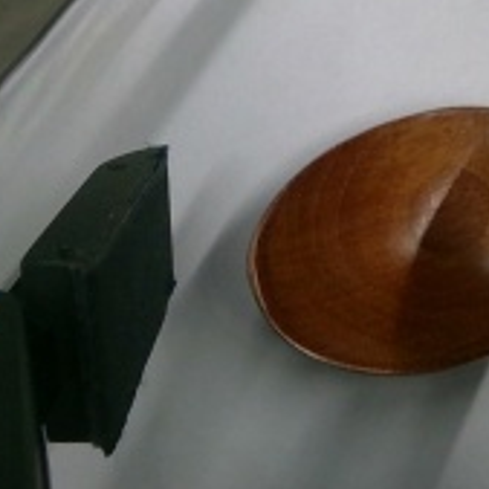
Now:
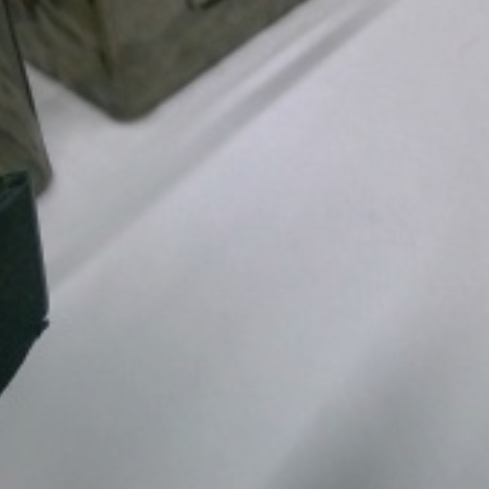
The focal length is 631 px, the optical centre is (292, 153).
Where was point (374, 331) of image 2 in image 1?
out of view
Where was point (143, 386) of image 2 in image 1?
out of view
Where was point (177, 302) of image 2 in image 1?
out of view
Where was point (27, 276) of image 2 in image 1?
on the gripper
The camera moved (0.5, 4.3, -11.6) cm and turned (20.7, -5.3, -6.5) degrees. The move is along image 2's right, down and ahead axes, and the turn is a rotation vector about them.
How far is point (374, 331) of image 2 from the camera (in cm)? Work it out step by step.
Same point in image 1: out of view, so can't triangulate
Depth by eye ≈ 18.1 cm
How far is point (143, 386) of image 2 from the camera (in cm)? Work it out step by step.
Same point in image 1: out of view, so can't triangulate
Depth by eye ≈ 16.6 cm
